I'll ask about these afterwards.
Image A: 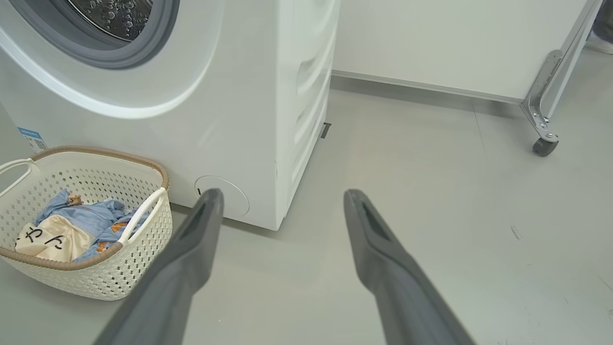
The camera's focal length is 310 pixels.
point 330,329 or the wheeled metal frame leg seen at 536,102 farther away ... The wheeled metal frame leg seen at 536,102.
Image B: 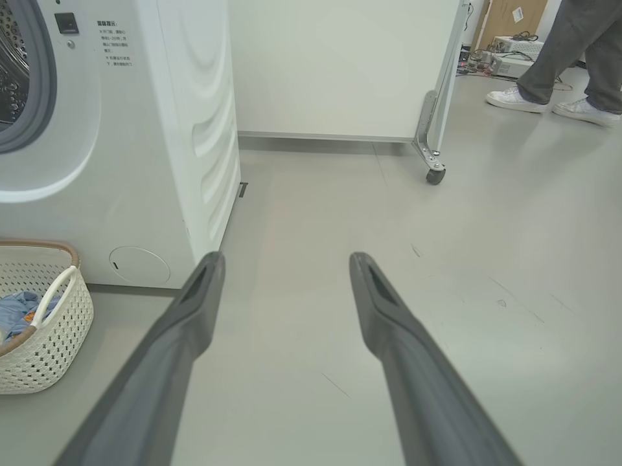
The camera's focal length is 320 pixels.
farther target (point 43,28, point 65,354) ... Point 65,354.
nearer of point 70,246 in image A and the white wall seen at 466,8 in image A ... Point 70,246 in image A.
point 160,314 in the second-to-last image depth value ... 6.3 cm.
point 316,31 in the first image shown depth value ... 55.6 cm.
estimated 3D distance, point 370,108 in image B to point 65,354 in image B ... 103.6 cm.
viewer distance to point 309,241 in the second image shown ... 79.4 cm.
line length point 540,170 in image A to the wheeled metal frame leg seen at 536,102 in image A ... 25.1 cm.
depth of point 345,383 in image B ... 51.0 cm.
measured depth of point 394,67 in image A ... 101.9 cm.
